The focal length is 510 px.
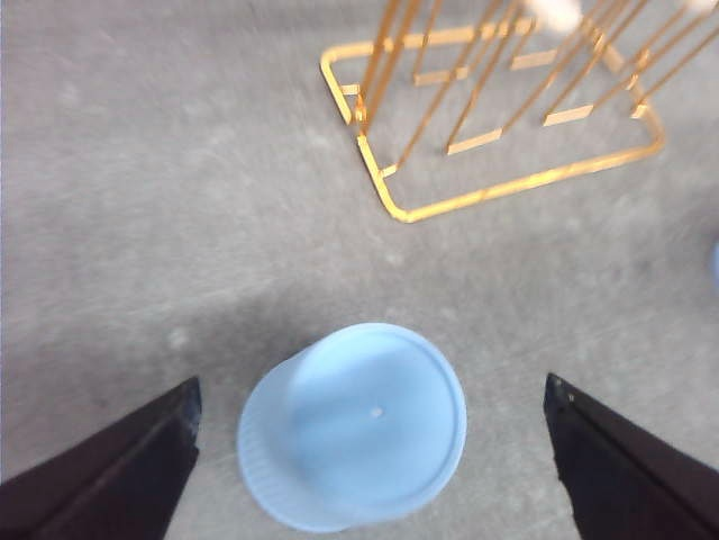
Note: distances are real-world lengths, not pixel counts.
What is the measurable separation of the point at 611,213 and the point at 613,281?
5.2 centimetres

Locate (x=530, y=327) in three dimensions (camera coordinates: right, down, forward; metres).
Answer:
(0.094, 0.035, 0.306)

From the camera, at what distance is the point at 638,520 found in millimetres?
87

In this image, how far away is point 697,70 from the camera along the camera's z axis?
43.3 cm

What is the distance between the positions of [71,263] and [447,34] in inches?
11.67

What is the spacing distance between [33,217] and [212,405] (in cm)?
13.5

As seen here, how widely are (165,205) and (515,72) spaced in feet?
0.876

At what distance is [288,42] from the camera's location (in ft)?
1.126

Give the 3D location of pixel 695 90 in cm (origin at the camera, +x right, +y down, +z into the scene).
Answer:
(26.5, -14.7, 42.2)

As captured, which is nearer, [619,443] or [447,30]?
[619,443]

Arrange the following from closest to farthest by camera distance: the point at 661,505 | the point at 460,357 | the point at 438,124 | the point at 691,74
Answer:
the point at 661,505 → the point at 460,357 → the point at 438,124 → the point at 691,74

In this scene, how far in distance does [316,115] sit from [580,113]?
7.85 inches

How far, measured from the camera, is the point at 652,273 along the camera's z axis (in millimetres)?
341

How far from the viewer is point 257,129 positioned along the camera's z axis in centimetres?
31.3

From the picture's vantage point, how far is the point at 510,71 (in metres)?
0.383

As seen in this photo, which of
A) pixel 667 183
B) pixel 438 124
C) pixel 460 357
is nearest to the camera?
pixel 460 357

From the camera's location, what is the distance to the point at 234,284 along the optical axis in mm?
275

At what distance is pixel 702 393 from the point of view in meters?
0.316

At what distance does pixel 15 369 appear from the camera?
0.237 metres

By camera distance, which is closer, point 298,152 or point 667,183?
point 298,152

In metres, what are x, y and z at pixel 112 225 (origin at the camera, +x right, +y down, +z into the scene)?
(-0.138, -0.023, 0.271)

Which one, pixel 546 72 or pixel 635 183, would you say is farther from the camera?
pixel 546 72

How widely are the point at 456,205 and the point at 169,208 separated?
0.564 ft
